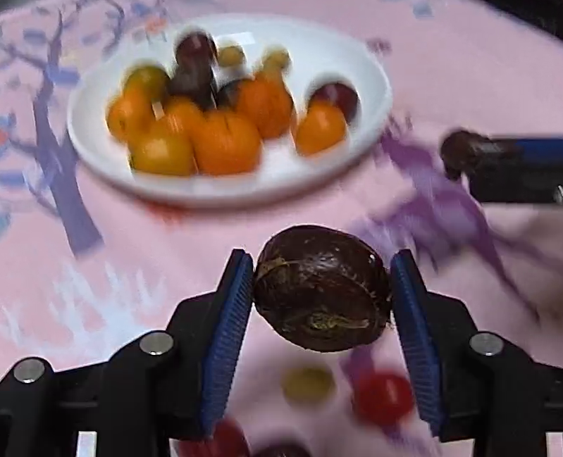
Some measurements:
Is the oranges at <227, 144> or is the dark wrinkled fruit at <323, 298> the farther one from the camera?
the oranges

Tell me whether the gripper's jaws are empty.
No, the jaws are holding something.

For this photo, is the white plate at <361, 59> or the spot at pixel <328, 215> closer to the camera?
the spot at pixel <328, 215>

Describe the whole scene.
A black gripper with blue pads holds a dark brown, rounded item above a pink tablecloth printed with trees and coral-like shapes. Behind it, a white dish holds orange fruits along with some dark and small yellowish ones. A few more small round items lie on the cloth below, and part of another dark device is visible at the right.

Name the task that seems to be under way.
Picking up and sorting produce

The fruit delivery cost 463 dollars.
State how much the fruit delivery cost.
463 dollars

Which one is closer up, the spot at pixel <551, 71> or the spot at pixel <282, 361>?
the spot at pixel <282, 361>

